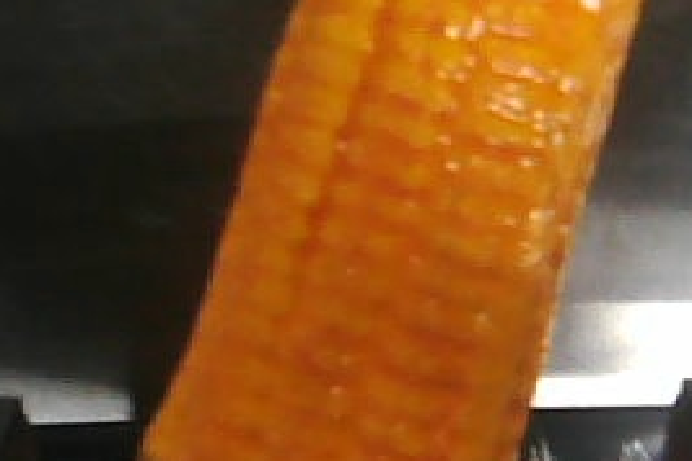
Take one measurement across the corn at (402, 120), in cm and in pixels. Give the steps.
True size ≈ 3.5 cm
Edges: (271, 77), (586, 182)
Apparent size = √((586 - 271)² + (182 - 77)²) = 332 px
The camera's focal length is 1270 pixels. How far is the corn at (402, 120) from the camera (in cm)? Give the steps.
Distance = focal length · true size / apparent size = 1270 · 3.5 / 332 = 13.4 cm
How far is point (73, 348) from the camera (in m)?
0.17
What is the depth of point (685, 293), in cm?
16.8
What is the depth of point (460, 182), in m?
0.13
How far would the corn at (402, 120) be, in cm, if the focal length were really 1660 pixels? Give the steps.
Distance = focal length · true size / apparent size = 1660 · 3.5 / 332 = 17.5 cm
